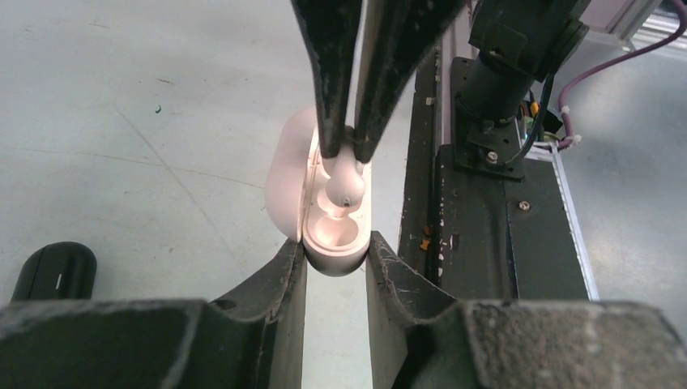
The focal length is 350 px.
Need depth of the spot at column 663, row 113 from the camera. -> 44.8 cm
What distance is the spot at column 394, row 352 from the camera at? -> 6.4 cm
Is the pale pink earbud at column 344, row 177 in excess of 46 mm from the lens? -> Yes
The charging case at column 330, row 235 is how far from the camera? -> 12.1 cm
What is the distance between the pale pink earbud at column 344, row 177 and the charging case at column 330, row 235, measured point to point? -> 2.4 cm
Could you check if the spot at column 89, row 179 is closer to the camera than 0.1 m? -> No
